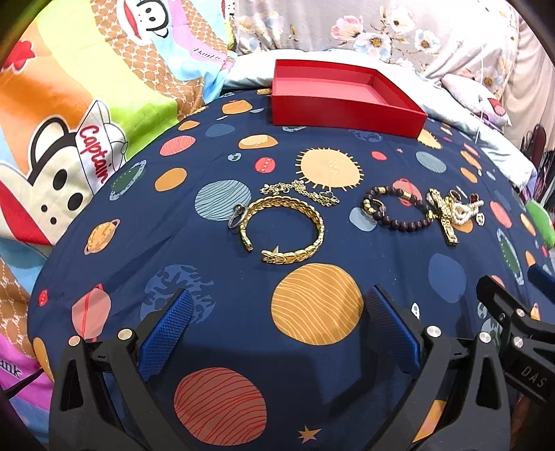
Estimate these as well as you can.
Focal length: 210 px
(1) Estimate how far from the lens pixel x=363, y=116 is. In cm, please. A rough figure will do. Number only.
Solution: 25
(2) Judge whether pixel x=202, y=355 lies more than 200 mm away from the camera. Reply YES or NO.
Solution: NO
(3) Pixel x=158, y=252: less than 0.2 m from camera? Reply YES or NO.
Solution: YES
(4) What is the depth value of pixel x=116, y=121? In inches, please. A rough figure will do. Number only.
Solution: 8
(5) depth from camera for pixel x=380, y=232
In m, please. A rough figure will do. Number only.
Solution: 0.15
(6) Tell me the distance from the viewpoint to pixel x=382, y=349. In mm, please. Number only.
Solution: 94
